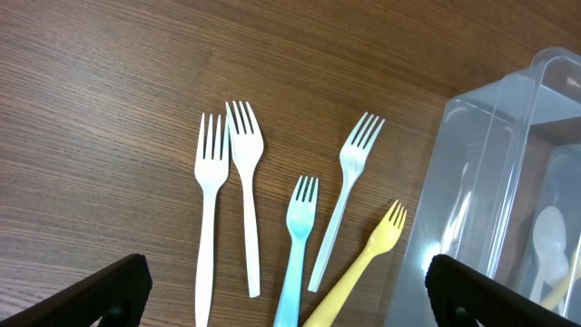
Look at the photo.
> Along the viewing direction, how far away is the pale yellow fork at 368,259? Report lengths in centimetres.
I'd say 27.3 centimetres.
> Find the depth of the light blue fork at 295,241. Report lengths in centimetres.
Maybe 25.5 centimetres.
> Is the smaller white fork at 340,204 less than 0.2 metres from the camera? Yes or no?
No
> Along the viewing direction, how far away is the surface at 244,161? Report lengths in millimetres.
246 millimetres from the camera.
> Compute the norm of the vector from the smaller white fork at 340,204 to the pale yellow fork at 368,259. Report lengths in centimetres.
About 5.8 centimetres, straight-line.
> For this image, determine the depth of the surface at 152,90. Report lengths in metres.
Maybe 0.236 metres.
